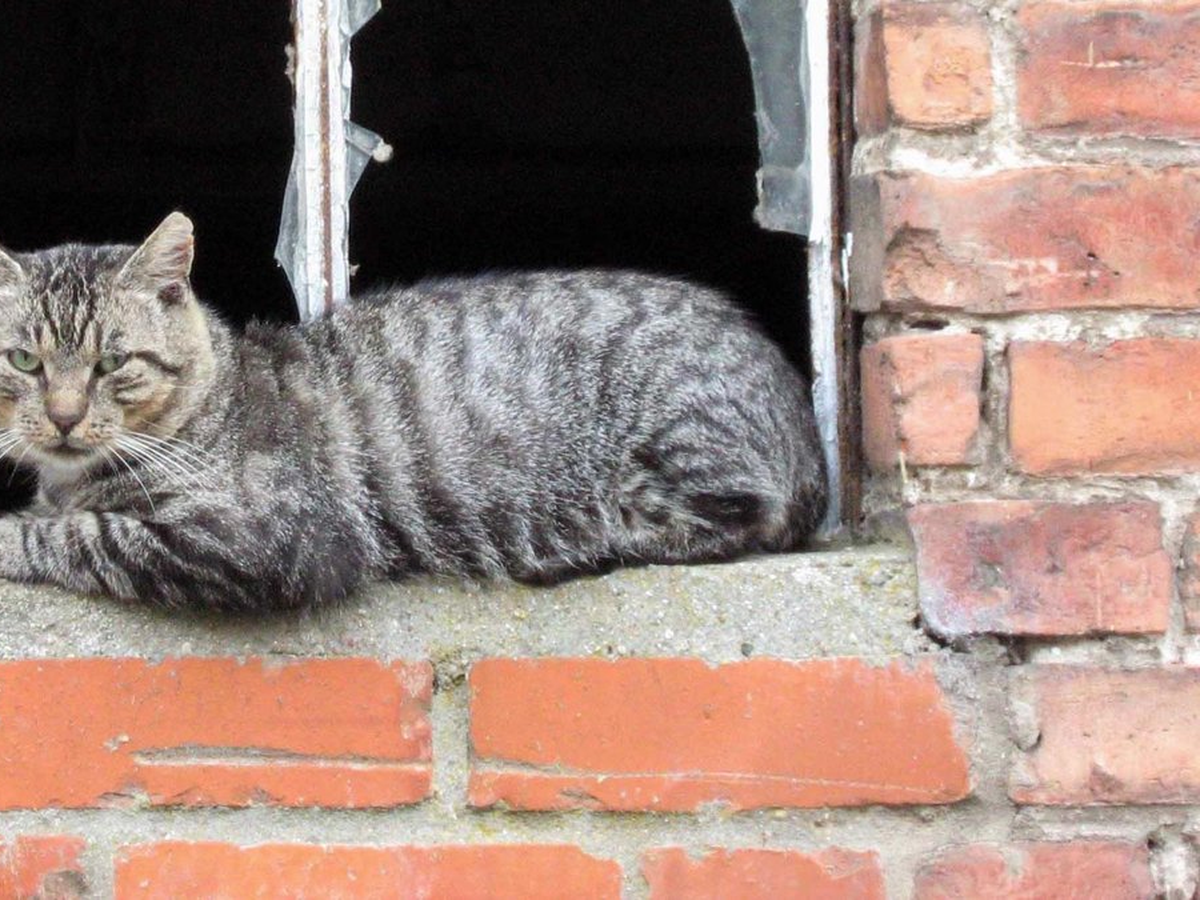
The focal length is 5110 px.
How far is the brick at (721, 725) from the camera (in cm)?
243.9
